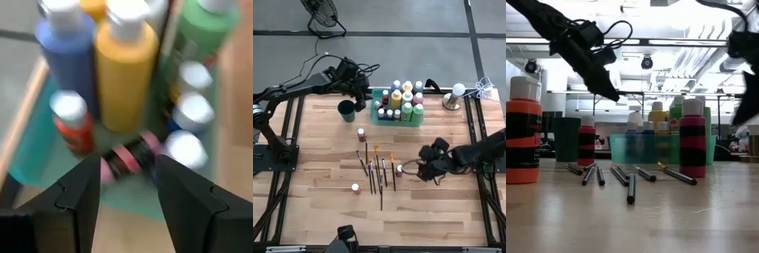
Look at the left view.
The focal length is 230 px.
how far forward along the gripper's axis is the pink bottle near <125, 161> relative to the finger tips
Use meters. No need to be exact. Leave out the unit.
0.12

